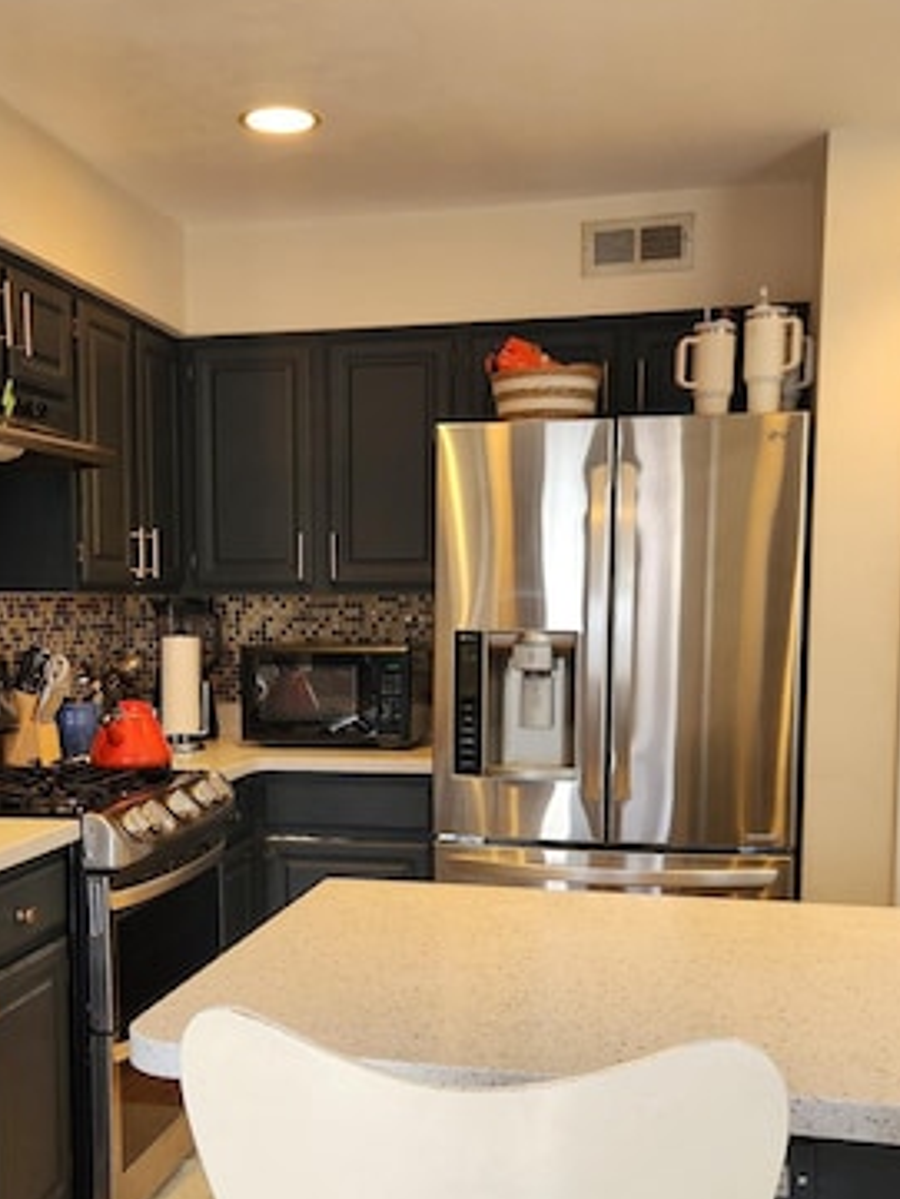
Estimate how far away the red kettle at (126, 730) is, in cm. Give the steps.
Opposite edges: (90, 749), (172, 749)
True size ≈ 19.9 cm
Apparent size = 172 - 90 = 82 px
Focal length ≈ 1370 px
Depth = focal length × true size / apparent size = 1370 × 19.9 / 82 = 332.5 cm
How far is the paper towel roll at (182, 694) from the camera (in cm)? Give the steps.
Opposite edges: (180, 633), (183, 742)
True size ≈ 31.5 cm
Apparent size = √((183 - 180)² + (742 - 633)²) = 109 px
Depth = focal length × true size / apparent size = 1370 × 31.5 / 109 = 395.9 cm
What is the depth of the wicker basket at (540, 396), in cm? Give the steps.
Opposite edges: (491, 393), (602, 390)
True size ≈ 28.2 cm
Apparent size = √((602 - 491)² + (393 - 390)²) = 111 px
Depth = focal length × true size / apparent size = 1370 × 28.2 / 111 = 348.1 cm
